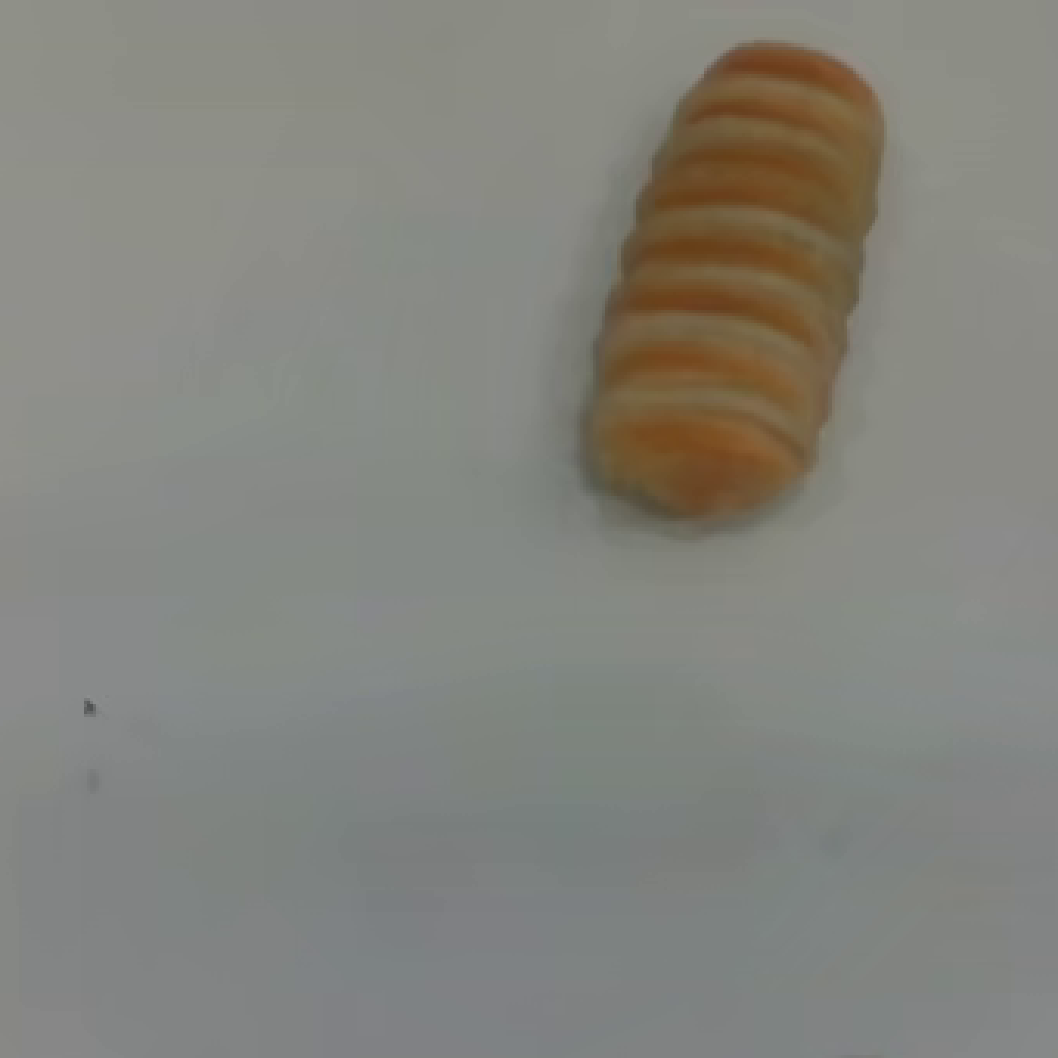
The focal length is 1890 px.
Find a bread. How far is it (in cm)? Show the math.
Location: (746, 249)
Opposite edges: (624, 252), (847, 308)
Apparent size = √((847 − 624)² + (308 − 252)²) = 230 px
Physical size ≈ 6.2 cm
Depth = focal length × physical size ÷ apparent size = 1890 × 6.2 ÷ 230 = 50.9 cm
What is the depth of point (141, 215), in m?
0.558
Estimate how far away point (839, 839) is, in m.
0.477
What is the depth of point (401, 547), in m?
0.512
